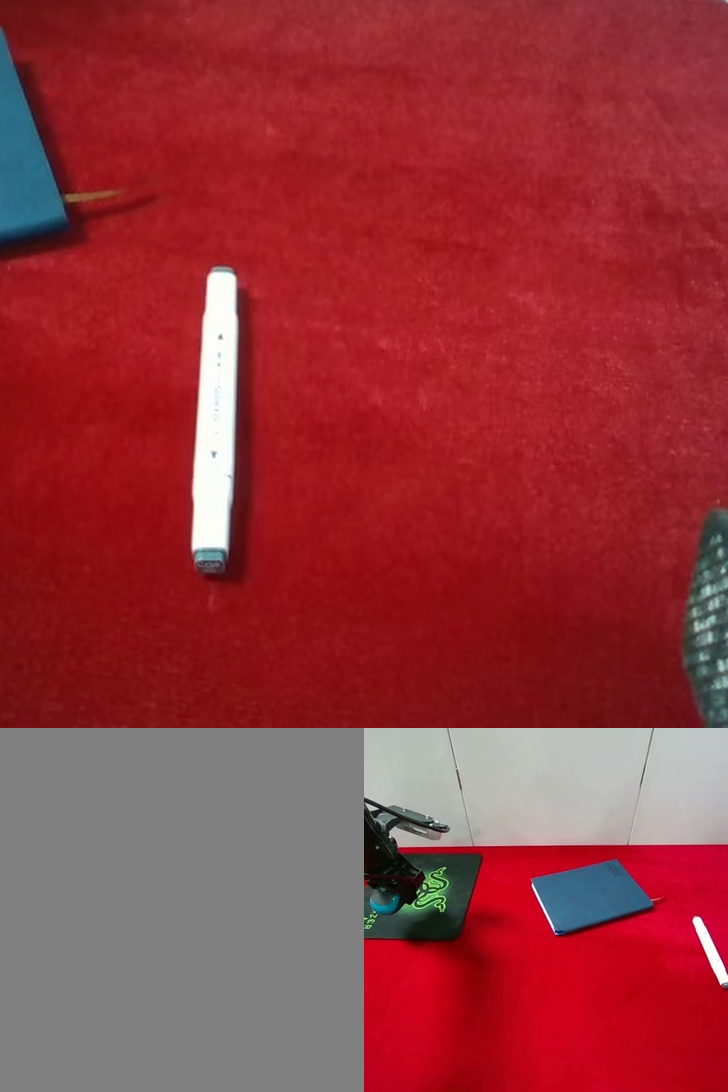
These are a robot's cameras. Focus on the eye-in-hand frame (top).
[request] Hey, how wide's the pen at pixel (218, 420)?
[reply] Approximately 19 mm.
